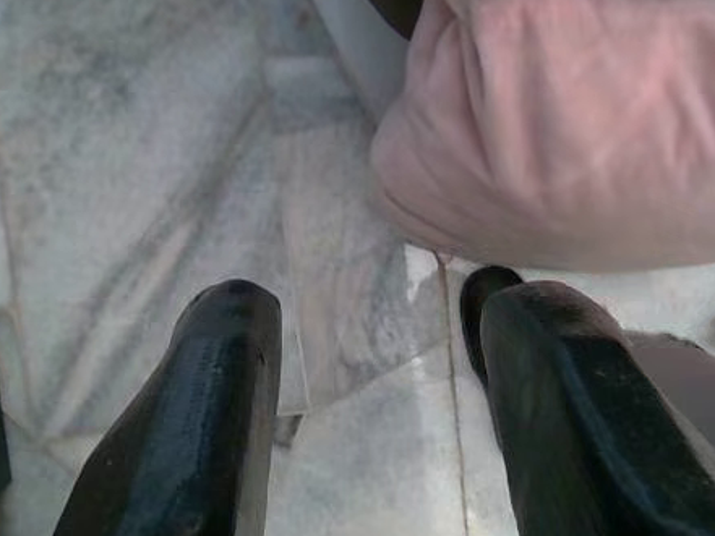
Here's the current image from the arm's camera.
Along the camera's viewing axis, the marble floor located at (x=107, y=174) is 65 cm out.
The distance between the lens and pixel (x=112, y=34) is 65 cm.
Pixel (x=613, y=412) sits 6 cm from the camera.
